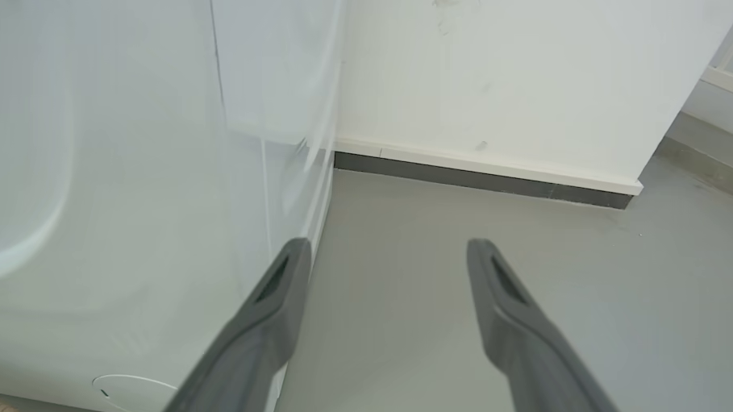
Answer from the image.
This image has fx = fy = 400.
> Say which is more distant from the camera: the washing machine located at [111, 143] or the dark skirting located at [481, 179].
the dark skirting
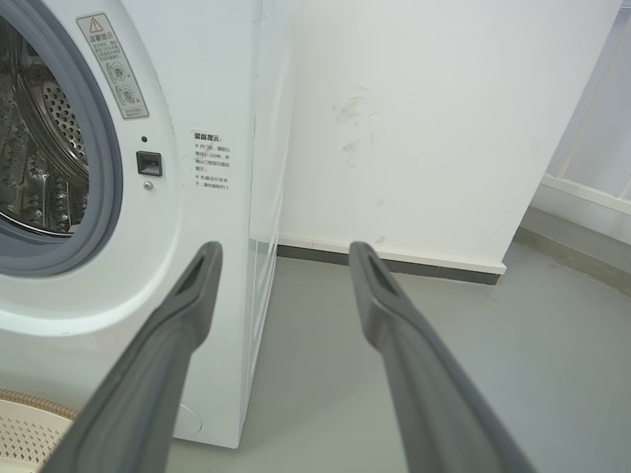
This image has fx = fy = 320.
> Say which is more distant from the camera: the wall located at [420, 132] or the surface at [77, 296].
the wall located at [420, 132]
